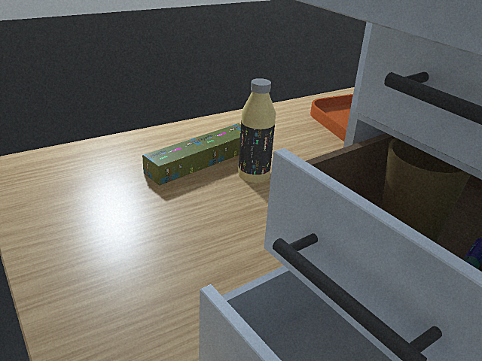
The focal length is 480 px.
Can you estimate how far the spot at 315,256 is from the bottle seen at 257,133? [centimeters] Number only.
38.4

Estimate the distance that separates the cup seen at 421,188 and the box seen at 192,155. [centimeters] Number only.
45.6

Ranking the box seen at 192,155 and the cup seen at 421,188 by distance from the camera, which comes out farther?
box

